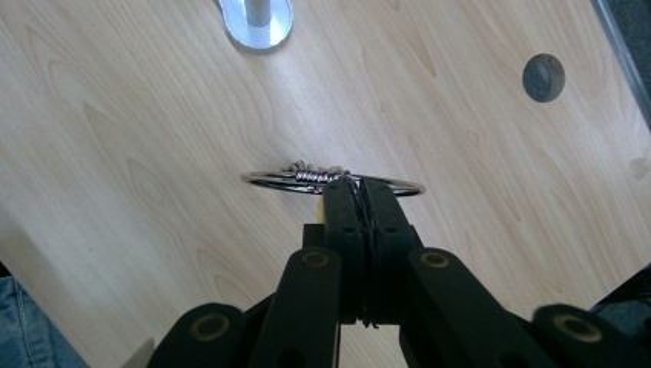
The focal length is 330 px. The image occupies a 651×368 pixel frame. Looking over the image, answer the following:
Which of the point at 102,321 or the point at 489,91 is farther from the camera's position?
the point at 489,91

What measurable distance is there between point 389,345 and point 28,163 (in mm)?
363

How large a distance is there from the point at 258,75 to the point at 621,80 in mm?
378

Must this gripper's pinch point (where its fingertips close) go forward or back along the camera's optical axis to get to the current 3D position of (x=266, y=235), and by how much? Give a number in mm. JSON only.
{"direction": "forward", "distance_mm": 194}

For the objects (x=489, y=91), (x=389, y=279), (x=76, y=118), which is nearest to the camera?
(x=389, y=279)

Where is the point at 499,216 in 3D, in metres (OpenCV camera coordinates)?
(0.182, 0.035, 0.346)

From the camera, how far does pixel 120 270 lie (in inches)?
11.25

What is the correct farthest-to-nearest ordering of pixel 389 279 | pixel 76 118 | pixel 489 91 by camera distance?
pixel 489 91 → pixel 76 118 → pixel 389 279

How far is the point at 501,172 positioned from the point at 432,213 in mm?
85

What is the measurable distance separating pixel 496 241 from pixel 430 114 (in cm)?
15.2

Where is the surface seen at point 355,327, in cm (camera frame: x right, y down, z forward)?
(3.0, 14.2, 32.9)

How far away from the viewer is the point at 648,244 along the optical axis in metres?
0.38

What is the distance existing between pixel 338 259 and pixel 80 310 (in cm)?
31.3

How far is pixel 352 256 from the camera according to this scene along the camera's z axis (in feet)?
0.26

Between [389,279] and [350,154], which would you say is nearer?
[389,279]

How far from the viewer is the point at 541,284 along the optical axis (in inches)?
14.24

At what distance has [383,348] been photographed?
0.34 meters

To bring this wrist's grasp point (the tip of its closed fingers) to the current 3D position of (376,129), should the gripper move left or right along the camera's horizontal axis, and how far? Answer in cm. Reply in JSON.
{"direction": "right", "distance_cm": 4.0}

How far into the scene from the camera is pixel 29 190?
0.27m

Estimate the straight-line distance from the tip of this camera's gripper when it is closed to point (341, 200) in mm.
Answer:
17

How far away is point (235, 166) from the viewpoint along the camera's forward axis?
0.972ft

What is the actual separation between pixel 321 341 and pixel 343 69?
286 millimetres

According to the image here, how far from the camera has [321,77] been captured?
0.992ft

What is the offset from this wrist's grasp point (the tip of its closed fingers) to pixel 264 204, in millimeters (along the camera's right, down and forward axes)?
(-63, 13, 191)

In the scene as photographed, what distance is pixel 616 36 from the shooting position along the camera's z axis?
3.356 feet

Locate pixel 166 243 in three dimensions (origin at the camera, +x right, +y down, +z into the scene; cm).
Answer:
(-13.8, 5.2, 29.0)

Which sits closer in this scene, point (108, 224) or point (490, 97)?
point (108, 224)
